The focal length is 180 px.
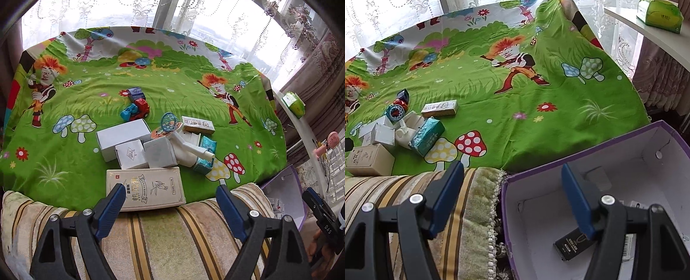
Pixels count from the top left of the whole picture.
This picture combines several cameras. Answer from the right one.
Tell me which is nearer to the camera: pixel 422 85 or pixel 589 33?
pixel 589 33

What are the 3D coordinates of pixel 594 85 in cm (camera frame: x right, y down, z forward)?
(15.6, -10.6, 33.0)

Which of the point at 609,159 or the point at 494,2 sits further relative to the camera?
the point at 494,2

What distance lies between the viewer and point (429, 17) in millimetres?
575

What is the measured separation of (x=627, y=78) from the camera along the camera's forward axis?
0.30m

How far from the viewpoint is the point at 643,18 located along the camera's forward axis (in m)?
0.34

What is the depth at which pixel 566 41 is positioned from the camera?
0.38m

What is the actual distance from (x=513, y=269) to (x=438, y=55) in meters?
0.64

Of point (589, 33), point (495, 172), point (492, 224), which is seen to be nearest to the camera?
point (492, 224)

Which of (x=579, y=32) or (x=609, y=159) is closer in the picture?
(x=609, y=159)

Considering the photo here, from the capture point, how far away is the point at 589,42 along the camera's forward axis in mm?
327

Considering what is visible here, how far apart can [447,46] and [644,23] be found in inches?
26.00

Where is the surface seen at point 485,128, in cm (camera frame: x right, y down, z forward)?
(-5.7, -2.0, 31.7)

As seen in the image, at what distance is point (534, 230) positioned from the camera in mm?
288

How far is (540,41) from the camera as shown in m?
0.40

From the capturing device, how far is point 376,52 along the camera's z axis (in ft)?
1.78

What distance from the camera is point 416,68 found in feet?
1.76

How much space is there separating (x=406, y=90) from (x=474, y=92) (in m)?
0.21

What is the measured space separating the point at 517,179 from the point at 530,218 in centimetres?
10.8

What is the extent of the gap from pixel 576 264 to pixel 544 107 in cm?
28.4

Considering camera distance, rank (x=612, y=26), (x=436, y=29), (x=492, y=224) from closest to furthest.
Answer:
(x=492, y=224) < (x=436, y=29) < (x=612, y=26)

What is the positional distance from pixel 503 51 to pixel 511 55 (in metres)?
0.04

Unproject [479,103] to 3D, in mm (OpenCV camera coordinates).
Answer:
(-78, -73, 361)
